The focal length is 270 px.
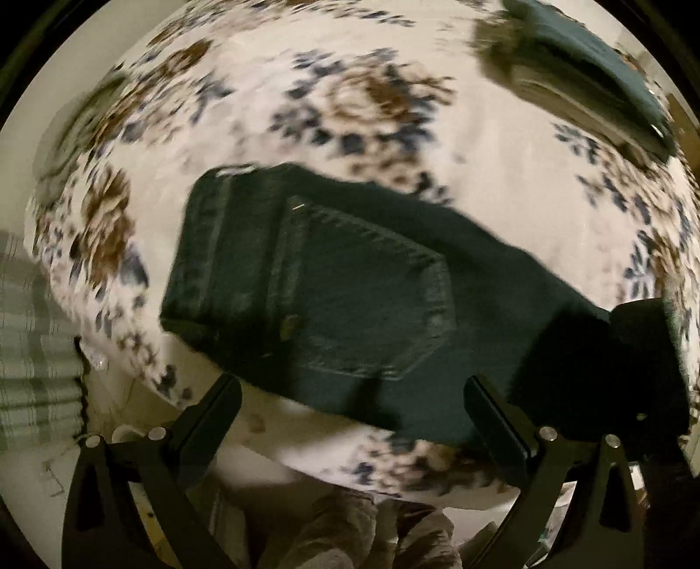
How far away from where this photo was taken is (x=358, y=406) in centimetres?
17.9

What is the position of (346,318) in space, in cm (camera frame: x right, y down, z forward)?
(-0.4, 1.5, 18.1)

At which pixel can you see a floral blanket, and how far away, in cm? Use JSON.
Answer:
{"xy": [350, 88], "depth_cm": 20.0}

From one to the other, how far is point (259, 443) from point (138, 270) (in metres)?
0.197

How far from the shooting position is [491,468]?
0.163m

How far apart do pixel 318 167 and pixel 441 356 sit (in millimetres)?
169

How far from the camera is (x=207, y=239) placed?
187 millimetres

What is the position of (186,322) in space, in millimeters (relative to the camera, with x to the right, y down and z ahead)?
(-134, 21, 188)

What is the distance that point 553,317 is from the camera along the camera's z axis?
0.173m

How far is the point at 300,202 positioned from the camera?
19.1 centimetres

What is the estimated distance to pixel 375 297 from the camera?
180 mm

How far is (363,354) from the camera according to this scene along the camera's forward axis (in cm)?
17.9

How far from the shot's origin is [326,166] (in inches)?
7.59

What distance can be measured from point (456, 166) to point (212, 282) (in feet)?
0.706

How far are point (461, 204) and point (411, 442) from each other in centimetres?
18.4
